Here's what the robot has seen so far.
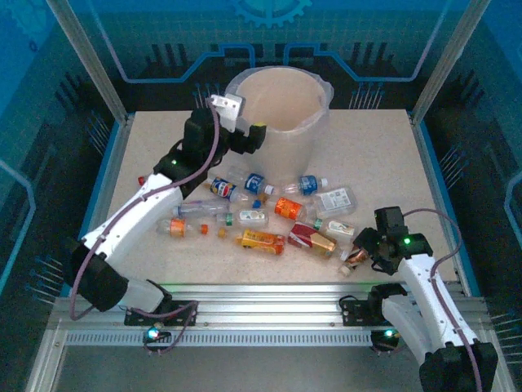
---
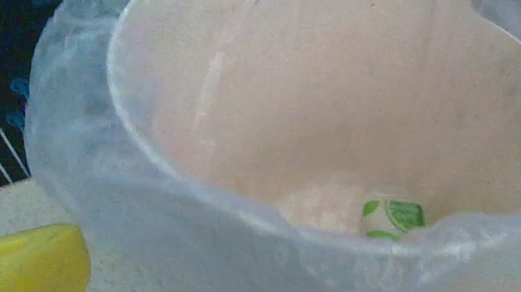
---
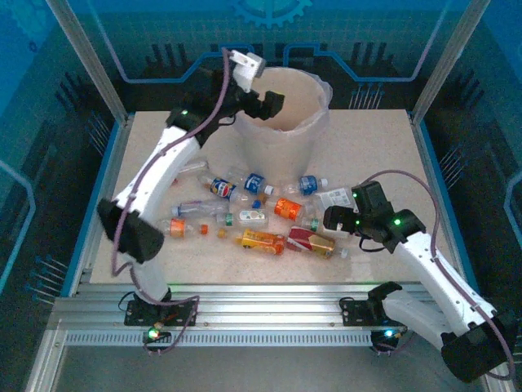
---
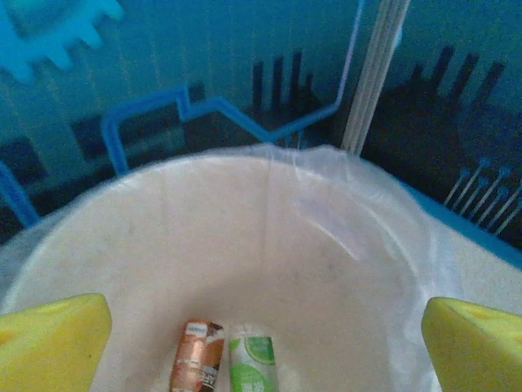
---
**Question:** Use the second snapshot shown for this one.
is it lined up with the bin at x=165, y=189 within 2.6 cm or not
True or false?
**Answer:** false

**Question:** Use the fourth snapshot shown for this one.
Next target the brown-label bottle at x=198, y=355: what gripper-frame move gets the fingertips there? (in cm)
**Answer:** left: 8 cm, down: 28 cm, forward: 19 cm

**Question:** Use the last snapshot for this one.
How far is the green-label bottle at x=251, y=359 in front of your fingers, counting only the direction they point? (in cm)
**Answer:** 19 cm

